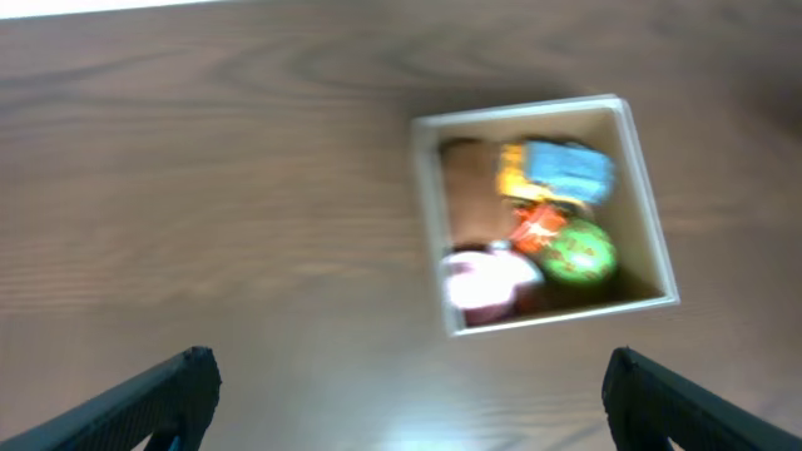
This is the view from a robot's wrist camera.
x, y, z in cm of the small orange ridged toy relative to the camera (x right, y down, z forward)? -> (13.5, -0.7, 39.6)
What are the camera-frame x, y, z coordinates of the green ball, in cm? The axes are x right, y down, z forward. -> (16.4, 3.3, 38.1)
